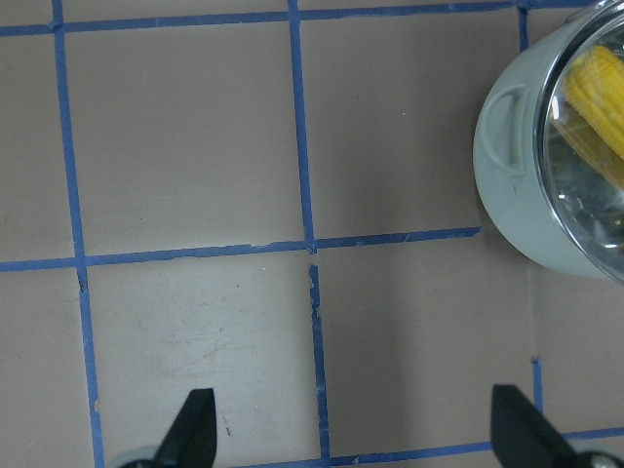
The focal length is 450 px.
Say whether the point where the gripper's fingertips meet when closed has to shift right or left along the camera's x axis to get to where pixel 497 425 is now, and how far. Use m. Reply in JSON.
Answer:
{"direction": "right", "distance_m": 0.045}

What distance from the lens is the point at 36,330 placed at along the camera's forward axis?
46.9cm

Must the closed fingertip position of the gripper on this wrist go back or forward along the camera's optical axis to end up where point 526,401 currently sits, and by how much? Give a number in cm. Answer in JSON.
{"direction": "back", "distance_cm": 2.9}

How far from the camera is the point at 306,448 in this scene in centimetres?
48.9

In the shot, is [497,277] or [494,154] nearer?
[494,154]

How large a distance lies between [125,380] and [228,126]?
288 millimetres

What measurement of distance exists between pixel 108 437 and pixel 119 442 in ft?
0.041

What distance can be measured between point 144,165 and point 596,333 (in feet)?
1.707

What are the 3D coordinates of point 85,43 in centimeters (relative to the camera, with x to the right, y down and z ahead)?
(-23.3, -19.5, 45.7)

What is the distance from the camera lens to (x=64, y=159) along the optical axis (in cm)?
46.2

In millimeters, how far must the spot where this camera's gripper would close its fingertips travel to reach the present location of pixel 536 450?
63

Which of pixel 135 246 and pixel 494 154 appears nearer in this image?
pixel 494 154

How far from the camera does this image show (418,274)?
0.486 meters

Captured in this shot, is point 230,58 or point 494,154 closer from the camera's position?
point 494,154

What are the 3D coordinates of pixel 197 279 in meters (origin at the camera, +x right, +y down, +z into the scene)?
(-0.123, 0.046, 0.475)

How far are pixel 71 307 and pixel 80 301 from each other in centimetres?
1.1

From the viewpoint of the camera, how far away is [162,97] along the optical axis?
0.464 meters

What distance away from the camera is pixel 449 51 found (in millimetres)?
476

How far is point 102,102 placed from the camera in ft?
1.513

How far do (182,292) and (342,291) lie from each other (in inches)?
6.63

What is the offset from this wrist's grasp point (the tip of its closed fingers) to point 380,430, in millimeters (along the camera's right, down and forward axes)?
(59, 154, 332)

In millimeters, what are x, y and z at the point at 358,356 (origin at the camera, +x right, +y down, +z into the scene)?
(47, 130, 487)

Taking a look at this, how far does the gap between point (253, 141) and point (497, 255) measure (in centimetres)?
28.9

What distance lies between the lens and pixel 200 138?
468 millimetres

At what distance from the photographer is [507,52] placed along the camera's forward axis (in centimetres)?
47.9
